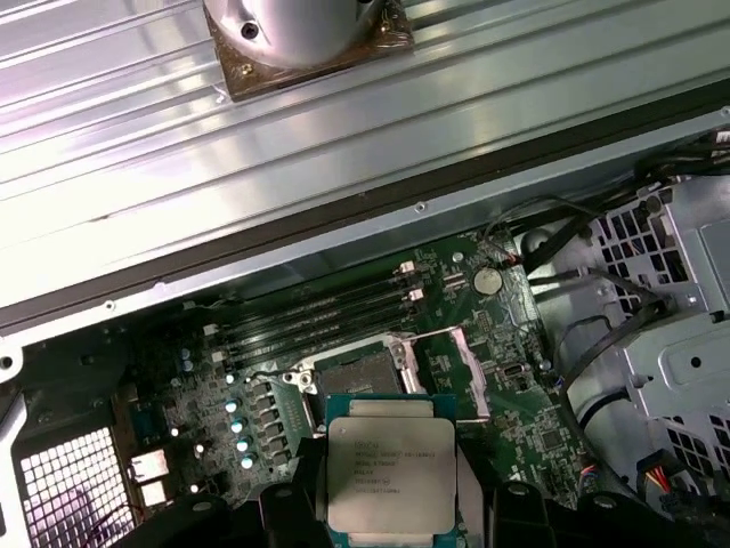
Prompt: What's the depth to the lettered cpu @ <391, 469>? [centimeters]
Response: 14.6 cm

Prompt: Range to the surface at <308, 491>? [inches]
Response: 4.5 in

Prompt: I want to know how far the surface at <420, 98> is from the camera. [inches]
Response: 14.6 in

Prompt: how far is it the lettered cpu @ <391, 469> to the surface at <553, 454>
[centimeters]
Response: 22.8 cm

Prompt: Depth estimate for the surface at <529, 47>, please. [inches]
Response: 14.6 in

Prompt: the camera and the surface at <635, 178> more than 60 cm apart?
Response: no

